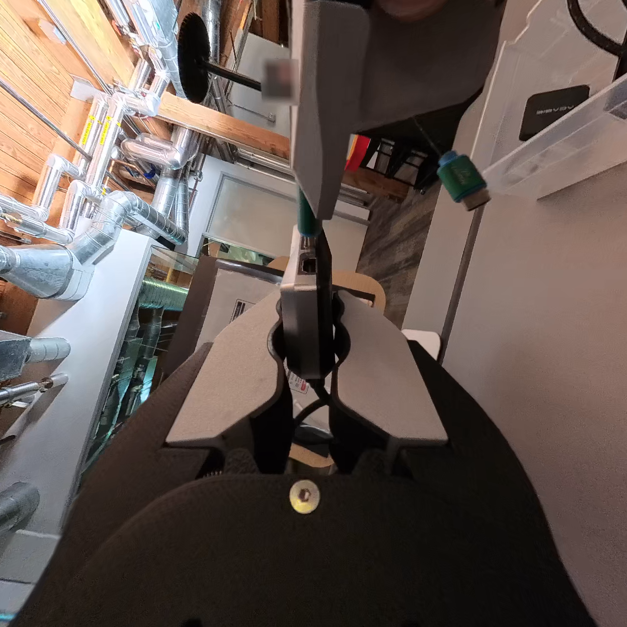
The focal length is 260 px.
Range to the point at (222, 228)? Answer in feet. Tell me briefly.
The scene depth at the point at (222, 228) is 13.1ft.
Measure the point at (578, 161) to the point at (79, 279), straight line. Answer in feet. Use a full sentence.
The segment joining the point at (578, 161) and the point at (79, 279) has a length of 10.4ft.
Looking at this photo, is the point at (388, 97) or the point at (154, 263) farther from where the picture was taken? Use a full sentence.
Comparing how far the point at (388, 97) and the point at (154, 263) are from the camera, the farther is the point at (154, 263).
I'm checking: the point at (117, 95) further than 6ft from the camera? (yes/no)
yes
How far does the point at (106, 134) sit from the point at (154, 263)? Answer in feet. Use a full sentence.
The Euclidean distance from the point at (154, 263) to the point at (106, 134) measures 4.7ft.
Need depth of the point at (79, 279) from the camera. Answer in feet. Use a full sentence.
The estimated depth of the point at (79, 279) from the camera is 7.8ft.
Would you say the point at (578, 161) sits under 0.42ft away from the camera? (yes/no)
no
